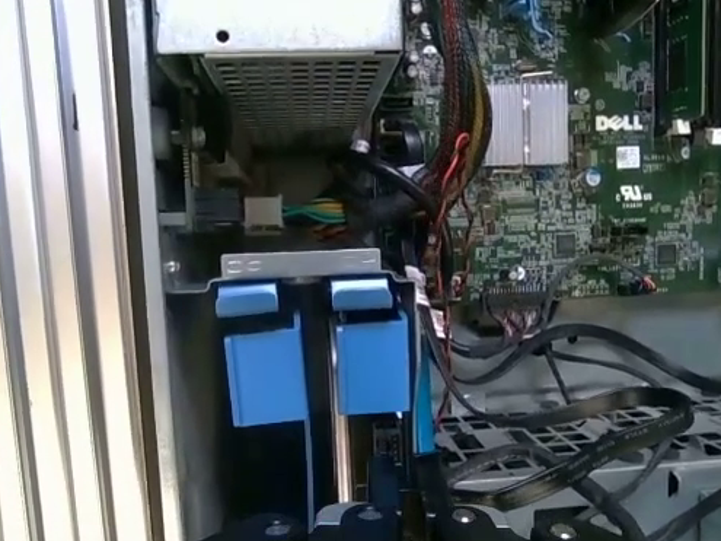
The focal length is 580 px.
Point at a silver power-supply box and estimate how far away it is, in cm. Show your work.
Location: (293, 25)
Endpoints: (156, 45), (402, 45)
Size in the image = 402 - 156 = 246 px
Physical size ≈ 6.2 cm
Depth = focal length * physical size / size in the image = 580 * 6.2 / 246 = 14.6 cm
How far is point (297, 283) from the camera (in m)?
0.17
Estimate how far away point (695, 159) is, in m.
0.31
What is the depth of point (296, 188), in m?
0.29
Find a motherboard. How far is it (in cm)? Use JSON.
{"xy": [634, 162], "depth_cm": 30.6}
